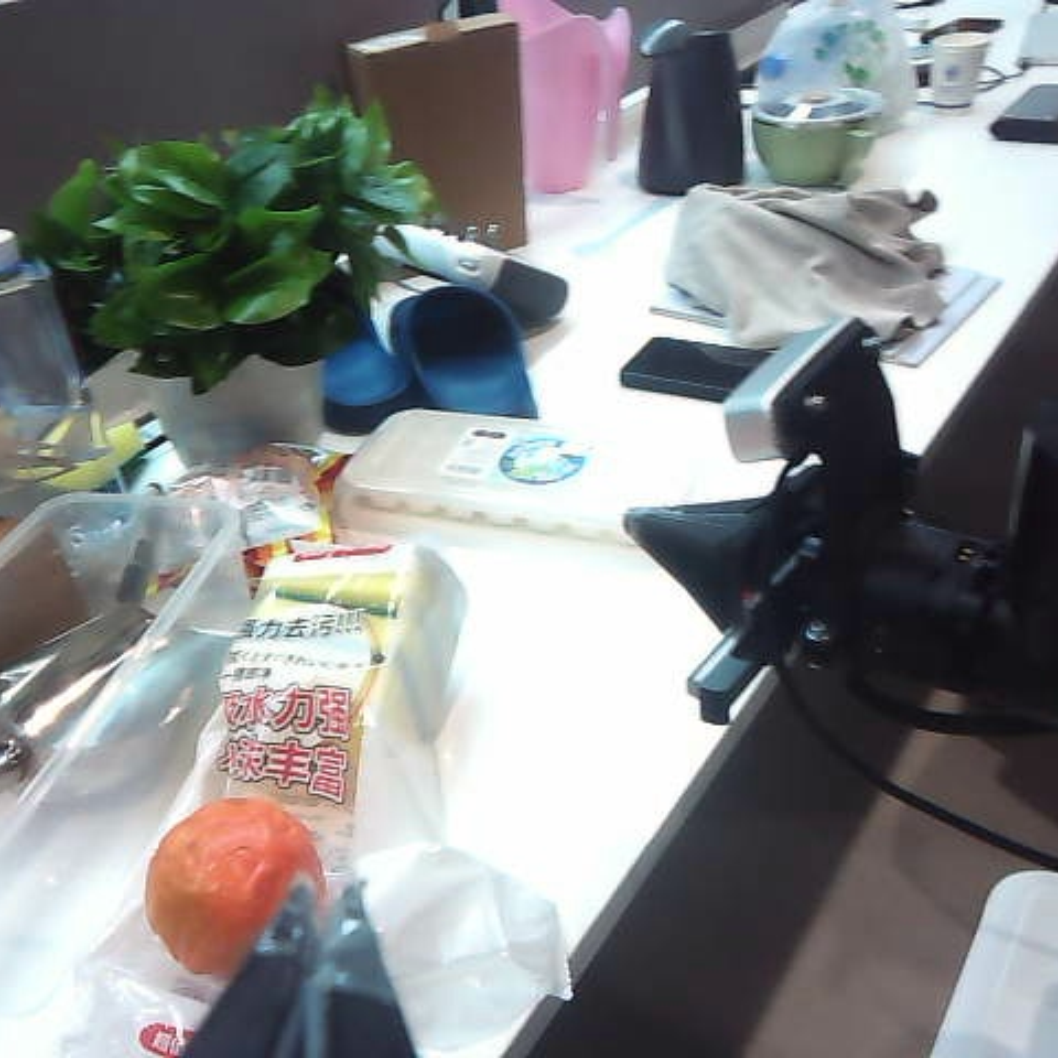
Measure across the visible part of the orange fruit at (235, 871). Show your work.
Real size ≈ 7.9 cm
Edges: (160, 936), (299, 817)
Size in the image = √((299 - 160)² + (936 - 817)²) = 183 px
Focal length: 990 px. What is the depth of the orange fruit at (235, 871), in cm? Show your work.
Depth = focal length × real size / size in the image = 990 × 7.9 / 183 = 42.7 cm
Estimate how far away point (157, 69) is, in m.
0.917
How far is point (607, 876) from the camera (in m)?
0.480
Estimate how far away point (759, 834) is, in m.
1.339
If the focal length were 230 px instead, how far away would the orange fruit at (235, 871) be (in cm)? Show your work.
Depth = focal length × real size / size in the image = 230 × 7.9 / 183 = 9.9 cm
